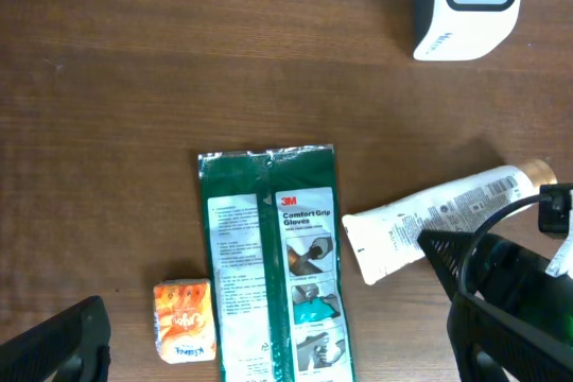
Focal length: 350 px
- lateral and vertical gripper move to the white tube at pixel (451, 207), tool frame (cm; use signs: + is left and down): -17.8, 10.0
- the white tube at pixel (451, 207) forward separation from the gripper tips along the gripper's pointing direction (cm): 24.4
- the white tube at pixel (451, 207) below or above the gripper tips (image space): above
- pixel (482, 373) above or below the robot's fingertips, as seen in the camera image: below
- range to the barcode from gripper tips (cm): 35.3
